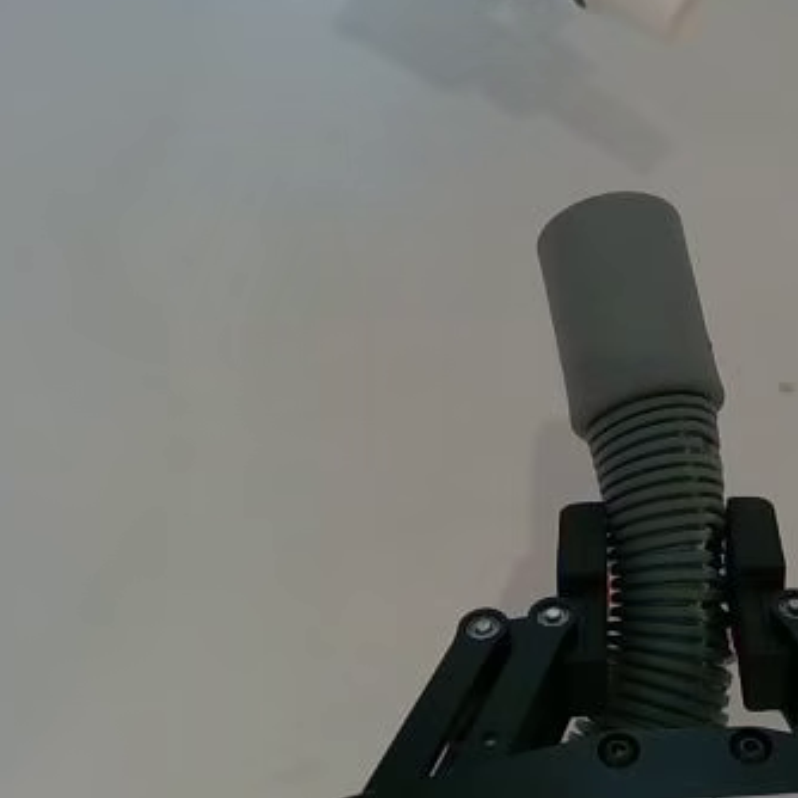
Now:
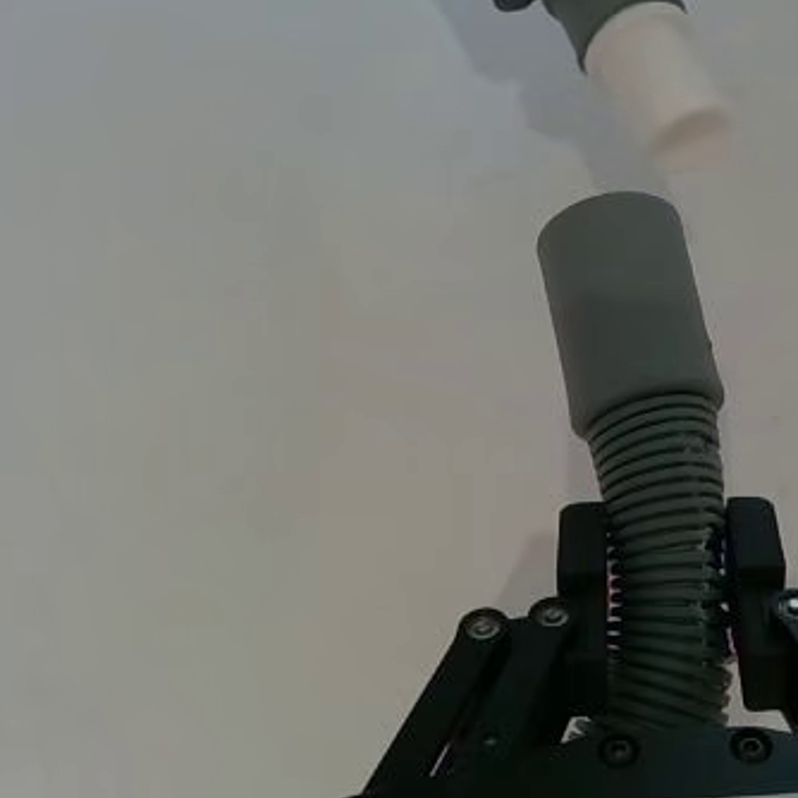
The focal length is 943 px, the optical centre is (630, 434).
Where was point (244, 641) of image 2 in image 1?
[79, 721]
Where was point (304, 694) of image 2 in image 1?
[151, 756]
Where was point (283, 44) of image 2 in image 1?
[11, 146]
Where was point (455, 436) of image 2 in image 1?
[259, 476]
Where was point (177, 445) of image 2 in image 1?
out of view
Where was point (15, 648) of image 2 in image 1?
out of view
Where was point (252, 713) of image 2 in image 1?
[99, 788]
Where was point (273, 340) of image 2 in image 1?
[55, 428]
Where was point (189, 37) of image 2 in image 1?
out of view
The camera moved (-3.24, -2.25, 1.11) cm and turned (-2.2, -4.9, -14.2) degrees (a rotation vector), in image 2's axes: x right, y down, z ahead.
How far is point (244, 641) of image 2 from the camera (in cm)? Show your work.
Match in image 1: (79, 721)
Lens distortion: small
Corrected for the turn = (79, 721) rotated by (2.2, 4.9, 14.2) degrees = (140, 544)
Disparity in x = 140 − 244 = -104 px
Pixels from centre = 140 − 630 = -490 px
Depth = (focal length × move right − pixels from centre × move ahead) ÷ disparity = (943 × (-3.24) − (-490) × 1.11) ÷ (-104) = (-3055.32 − (-543.9)) ÷ (-104) = -2511.42 ÷ (-104) = 24.1 cm
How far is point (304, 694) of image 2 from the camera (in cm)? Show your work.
Match in image 1: (151, 756)
Lens distortion: small
Corrected for the turn = (151, 756) rotated by (2.2, 4.9, 14.2) degrees = (196, 594)
Disparity in x = 196 − 304 = -108 px
Pixels from centre = 196 − 630 = -434 px
Depth = (focal length × move right − pixels from centre × move ahead) ÷ disparity = (943 × (-3.24) − (-434) × 1.11) ÷ (-108) = (-3055.32 − (-481.74)) ÷ (-108) = -2573.58 ÷ (-108) = 23.8 cm
